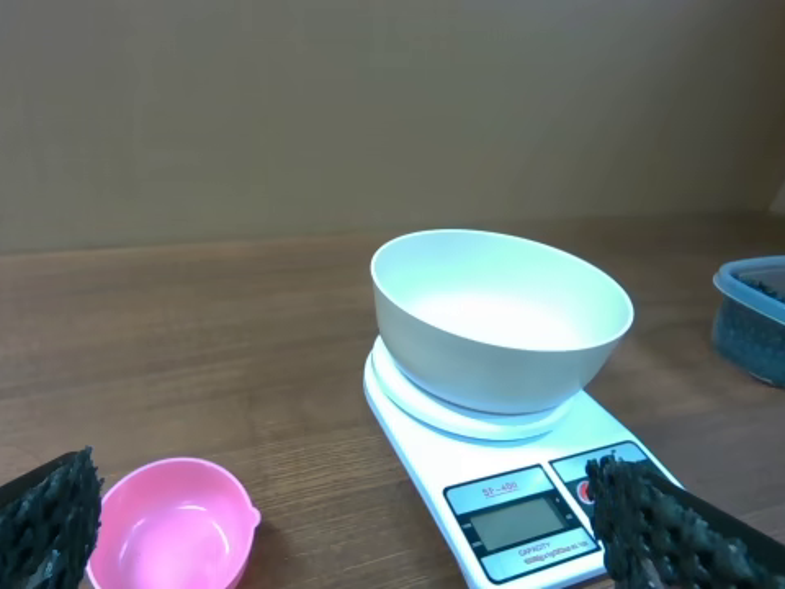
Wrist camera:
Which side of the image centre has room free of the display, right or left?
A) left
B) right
A

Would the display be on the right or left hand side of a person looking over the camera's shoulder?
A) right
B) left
A

